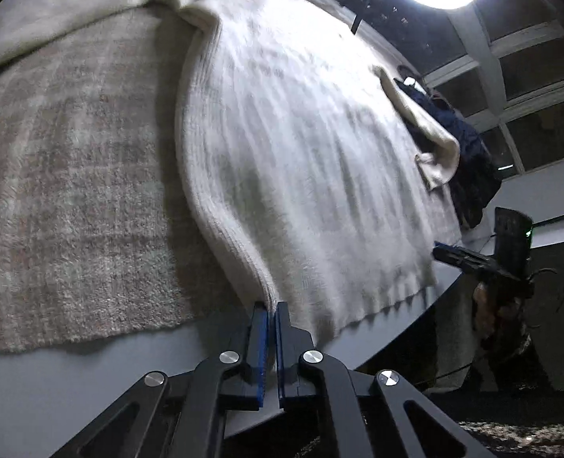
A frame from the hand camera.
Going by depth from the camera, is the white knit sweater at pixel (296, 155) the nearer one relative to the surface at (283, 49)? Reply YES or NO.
YES

